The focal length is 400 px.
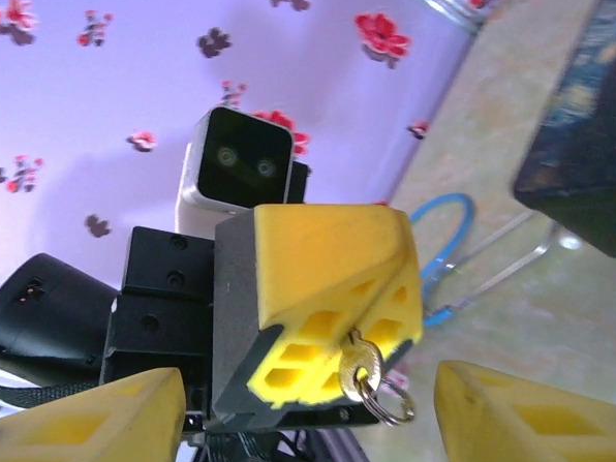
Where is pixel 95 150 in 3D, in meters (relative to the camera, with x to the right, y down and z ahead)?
(-0.357, -0.135, 0.665)

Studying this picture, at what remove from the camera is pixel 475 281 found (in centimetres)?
38.4

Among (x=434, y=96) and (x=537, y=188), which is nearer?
(x=537, y=188)

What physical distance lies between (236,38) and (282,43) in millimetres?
83

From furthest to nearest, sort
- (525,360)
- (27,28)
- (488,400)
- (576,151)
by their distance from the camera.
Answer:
(27,28) → (525,360) → (576,151) → (488,400)

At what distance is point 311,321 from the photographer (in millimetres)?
99

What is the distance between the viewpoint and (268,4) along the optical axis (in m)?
0.71

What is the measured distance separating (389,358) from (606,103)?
0.678 feet

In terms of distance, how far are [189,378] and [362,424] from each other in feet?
0.22

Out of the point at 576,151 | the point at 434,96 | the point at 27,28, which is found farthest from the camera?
the point at 434,96

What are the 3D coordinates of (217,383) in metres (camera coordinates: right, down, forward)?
(-0.025, 0.042, 0.110)

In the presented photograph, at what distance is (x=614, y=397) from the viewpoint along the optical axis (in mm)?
228

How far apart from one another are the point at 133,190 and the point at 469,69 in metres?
0.60

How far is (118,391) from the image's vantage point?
0.256 feet

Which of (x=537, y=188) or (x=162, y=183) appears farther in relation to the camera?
(x=162, y=183)

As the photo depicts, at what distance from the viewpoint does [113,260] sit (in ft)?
2.22

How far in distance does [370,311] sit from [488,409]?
0.04 m

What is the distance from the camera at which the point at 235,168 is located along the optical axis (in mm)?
173

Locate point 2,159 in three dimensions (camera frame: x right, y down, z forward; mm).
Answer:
(-497, -116, 639)

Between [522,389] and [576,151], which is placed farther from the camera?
[576,151]

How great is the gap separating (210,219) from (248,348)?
0.09 m

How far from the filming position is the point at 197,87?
692 mm

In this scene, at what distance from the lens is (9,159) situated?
641 mm
